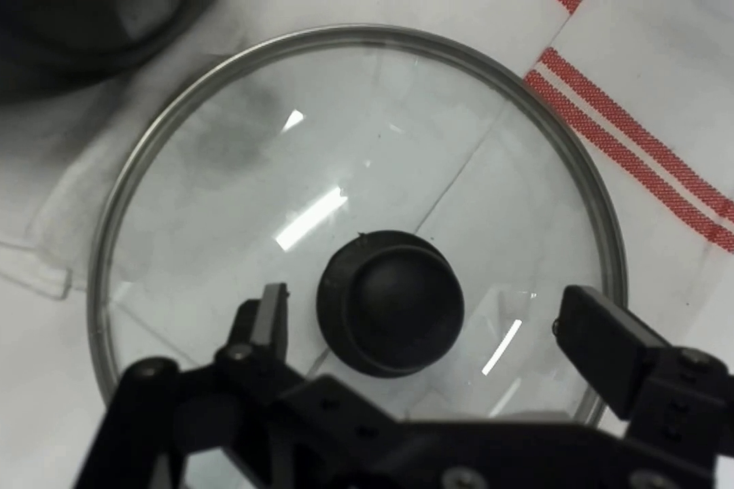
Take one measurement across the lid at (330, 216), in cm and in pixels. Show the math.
Actual size ~ 24.5 cm
Opposite edges: (108, 200), (620, 239)
Apparent size = sqrt((620 - 108)**2 + (239 - 200)**2) = 513 px
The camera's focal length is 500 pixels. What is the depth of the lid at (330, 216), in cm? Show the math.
Depth = focal length * actual size / apparent size = 500 * 24.5 / 513 = 23.9 cm
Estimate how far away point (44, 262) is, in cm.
22.4
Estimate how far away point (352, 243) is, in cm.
23.1
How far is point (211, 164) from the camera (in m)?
0.235
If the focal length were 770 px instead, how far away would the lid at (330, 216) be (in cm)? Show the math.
Depth = focal length * actual size / apparent size = 770 * 24.5 / 513 = 36.8 cm
